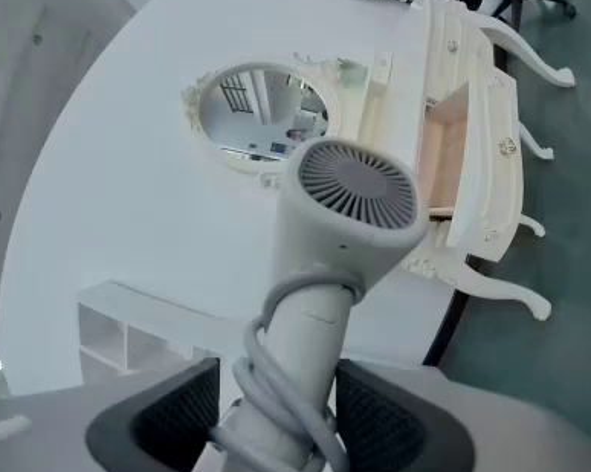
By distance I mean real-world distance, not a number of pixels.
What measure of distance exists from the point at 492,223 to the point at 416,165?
0.261 m

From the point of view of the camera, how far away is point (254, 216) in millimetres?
971

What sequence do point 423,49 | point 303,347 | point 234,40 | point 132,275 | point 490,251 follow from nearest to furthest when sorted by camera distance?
1. point 303,347
2. point 490,251
3. point 423,49
4. point 234,40
5. point 132,275

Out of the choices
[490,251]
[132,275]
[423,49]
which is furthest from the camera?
[132,275]

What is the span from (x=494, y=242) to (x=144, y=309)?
121.3 centimetres

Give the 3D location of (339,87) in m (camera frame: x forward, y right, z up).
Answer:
(0.896, 0.196, 0.634)

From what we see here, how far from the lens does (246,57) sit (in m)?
0.875

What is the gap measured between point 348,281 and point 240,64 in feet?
3.708

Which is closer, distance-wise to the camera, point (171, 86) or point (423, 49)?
point (423, 49)

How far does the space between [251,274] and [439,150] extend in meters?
0.847

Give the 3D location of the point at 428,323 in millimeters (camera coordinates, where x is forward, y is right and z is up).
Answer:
(1010, 654, -418)

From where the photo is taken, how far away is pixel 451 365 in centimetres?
93.5

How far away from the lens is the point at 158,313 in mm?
898

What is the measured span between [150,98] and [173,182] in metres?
0.445

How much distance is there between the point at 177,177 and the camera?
94.9 centimetres

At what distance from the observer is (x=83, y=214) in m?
0.975

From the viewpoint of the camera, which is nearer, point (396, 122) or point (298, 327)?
point (298, 327)

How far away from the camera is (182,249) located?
39.08 inches

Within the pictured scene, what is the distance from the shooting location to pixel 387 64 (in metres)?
0.780

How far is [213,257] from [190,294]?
0.735ft

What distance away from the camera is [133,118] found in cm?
90.9

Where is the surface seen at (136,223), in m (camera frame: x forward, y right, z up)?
(0.979, -0.772, 0.066)

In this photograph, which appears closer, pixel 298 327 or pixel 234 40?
pixel 298 327
